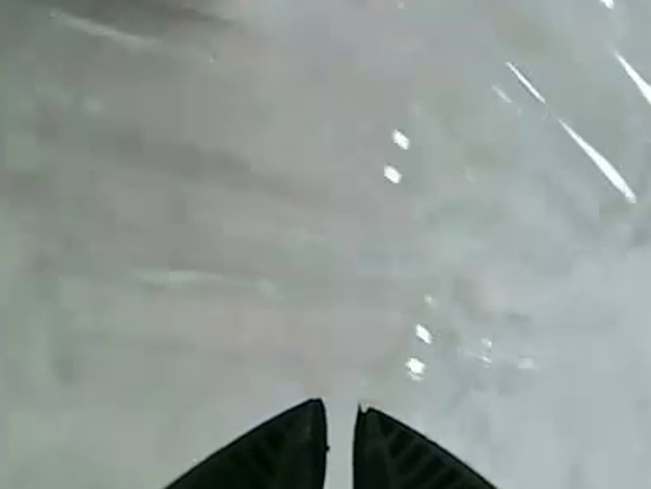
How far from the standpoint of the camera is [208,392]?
205 millimetres

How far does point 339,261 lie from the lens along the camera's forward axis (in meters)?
0.204

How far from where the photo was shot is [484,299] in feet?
0.668

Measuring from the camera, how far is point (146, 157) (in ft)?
0.670

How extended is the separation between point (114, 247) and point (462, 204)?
0.093 m

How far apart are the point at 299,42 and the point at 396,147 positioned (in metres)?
0.037

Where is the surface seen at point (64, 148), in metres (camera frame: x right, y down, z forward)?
(-0.068, -0.025, 0.205)

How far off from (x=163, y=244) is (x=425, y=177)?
2.84 inches

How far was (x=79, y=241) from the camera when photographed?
8.07 inches

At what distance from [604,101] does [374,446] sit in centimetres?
12.8

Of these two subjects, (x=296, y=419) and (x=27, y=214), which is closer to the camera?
(x=296, y=419)

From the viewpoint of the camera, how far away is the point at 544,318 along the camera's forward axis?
0.204 m

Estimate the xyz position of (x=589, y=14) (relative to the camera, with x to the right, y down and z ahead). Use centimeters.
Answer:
(7.0, -6.1, 20.2)

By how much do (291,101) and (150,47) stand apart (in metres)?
0.038

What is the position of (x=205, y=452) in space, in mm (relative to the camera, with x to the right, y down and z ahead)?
(-33, 57, 205)

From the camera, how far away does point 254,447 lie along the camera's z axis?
11.7 cm

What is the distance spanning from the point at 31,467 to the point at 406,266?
115 mm

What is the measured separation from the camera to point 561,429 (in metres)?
0.203

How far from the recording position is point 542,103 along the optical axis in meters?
0.203

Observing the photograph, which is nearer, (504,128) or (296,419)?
(296,419)
